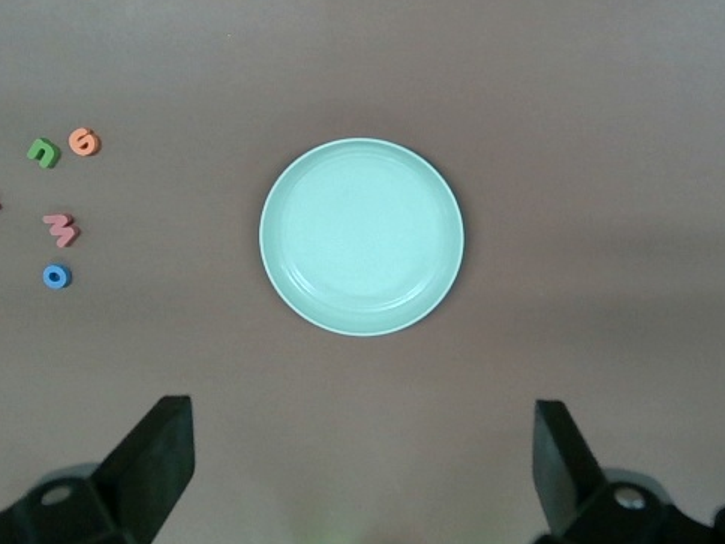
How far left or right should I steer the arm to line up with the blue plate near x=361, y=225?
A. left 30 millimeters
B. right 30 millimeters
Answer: A.
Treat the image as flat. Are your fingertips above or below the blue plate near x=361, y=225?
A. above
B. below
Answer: B.
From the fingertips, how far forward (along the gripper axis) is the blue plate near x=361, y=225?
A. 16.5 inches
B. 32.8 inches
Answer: A.
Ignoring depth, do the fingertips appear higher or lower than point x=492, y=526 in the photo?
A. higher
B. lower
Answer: A.
